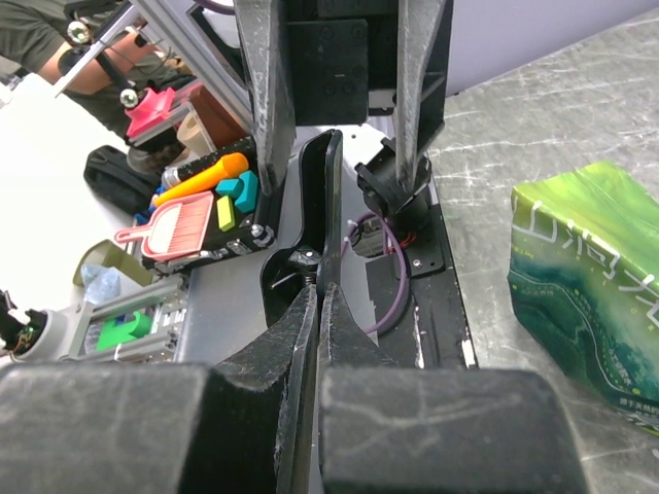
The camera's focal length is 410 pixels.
What is the distance between the camera and the spot at x=84, y=355 in centimetres?
82.5
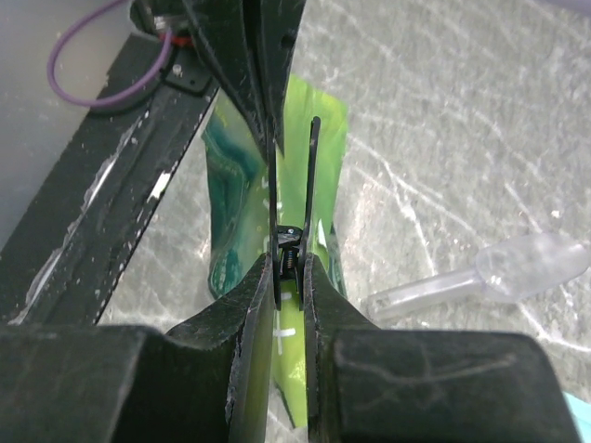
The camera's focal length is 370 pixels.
What is the distance between the camera and the spot at x=253, y=36 in centimetres?
16.3
